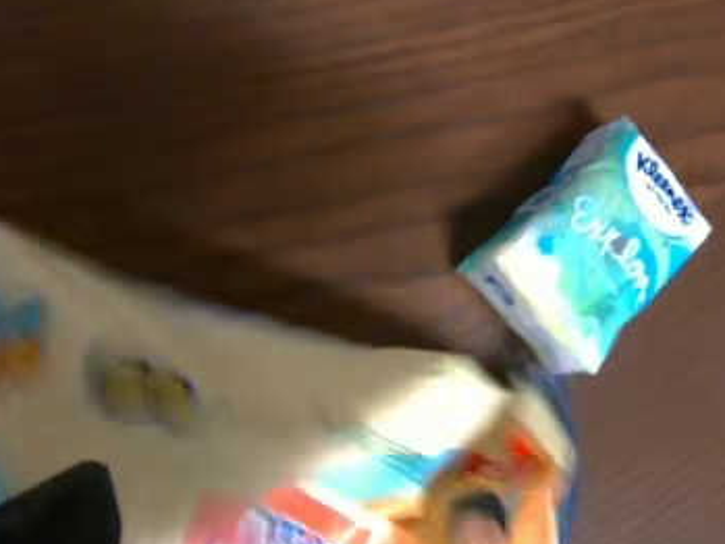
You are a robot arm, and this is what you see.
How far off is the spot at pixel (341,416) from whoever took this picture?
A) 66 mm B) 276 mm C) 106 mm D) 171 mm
D)
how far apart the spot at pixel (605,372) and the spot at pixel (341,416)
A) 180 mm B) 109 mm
B)
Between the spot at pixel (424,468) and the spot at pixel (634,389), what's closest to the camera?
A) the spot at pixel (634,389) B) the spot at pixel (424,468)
B)
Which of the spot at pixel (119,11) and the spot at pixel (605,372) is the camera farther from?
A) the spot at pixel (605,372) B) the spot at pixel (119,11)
A)
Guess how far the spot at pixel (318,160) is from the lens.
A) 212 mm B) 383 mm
A)
